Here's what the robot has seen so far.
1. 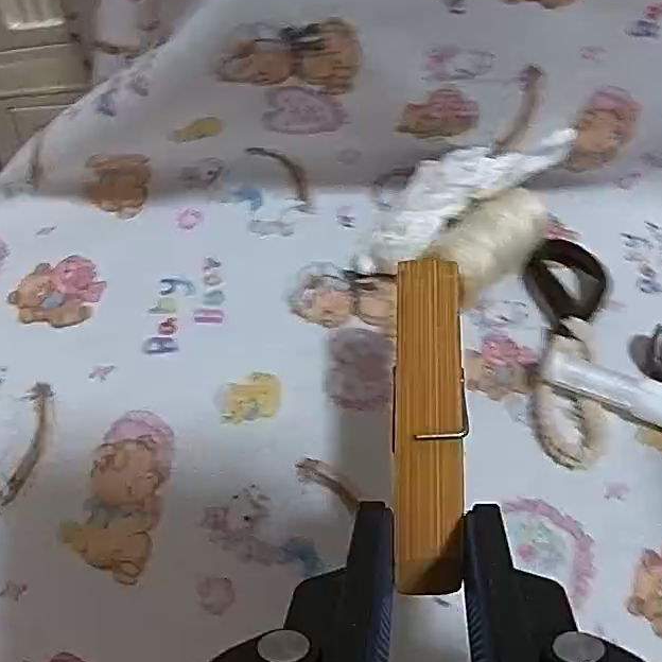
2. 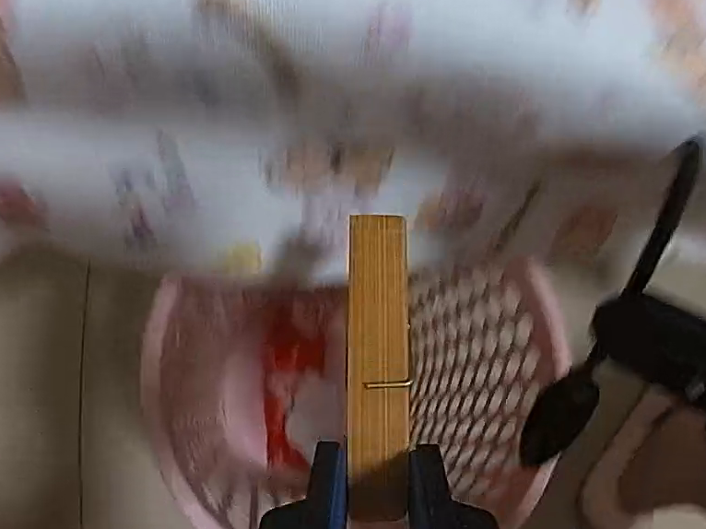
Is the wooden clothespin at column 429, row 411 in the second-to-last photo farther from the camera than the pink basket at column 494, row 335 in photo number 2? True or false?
false
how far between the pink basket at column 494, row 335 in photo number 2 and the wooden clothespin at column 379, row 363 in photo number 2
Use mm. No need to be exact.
265
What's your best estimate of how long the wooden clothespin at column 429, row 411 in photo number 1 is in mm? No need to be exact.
71
